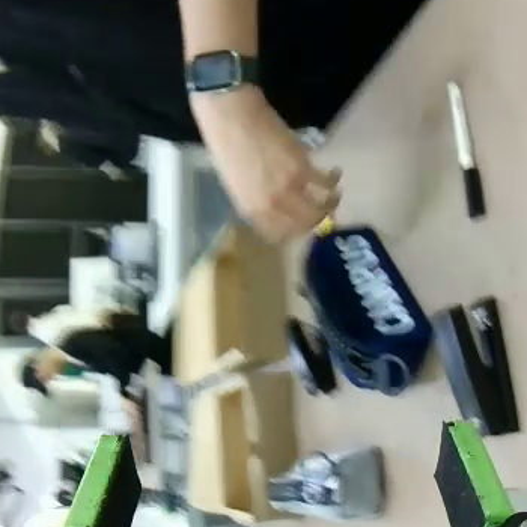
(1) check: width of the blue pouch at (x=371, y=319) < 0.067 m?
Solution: no
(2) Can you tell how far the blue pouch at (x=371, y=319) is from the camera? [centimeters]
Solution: about 56.0 cm
